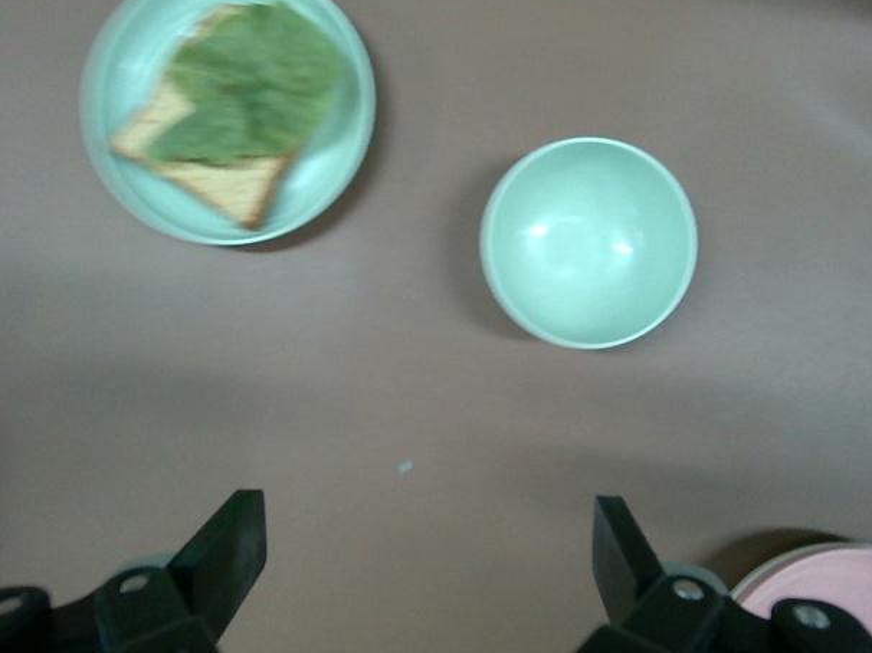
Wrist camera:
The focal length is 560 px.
Q1. Give the lateral move that would center the gripper on the blue plate at <141, 35>.
A1. left: 0.223 meters

Q2. What is the remaining forward travel for the fingers to reach the blue plate at <141, 35>?
A2. 0.255 meters

